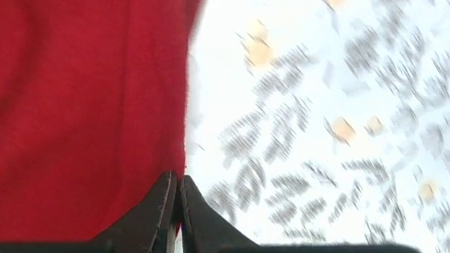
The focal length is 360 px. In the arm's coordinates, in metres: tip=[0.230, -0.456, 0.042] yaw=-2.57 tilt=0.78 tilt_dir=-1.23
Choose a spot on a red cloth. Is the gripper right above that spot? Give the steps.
Red cloth: pixel (40, 26)
Spot straight below the gripper: (167, 171)
Offset right in the image ≈ -0.053 m
Offset up in the image ≈ 0.064 m
Image right, in the arm's axes = (cos(yaw), sin(yaw)) = (cos(-2.57), sin(-2.57)) = (-0.841, -0.541)
Image up, in the arm's axes = (-sin(yaw), cos(yaw)) = (0.541, -0.841)
Move = offset right * image right + offset up * image up = -0.053 * (-0.841, -0.541) + 0.064 * (0.541, -0.841) = (0.079, -0.025) m
New position = tip + move = (0.230, -0.456) + (0.079, -0.025) = (0.309, -0.481) m
Length of the move = sqrt(0.079^2 + (-0.025)^2) = 0.083 m
Lined up (within 0.02 m)? 0.083 >= 0.02, so no
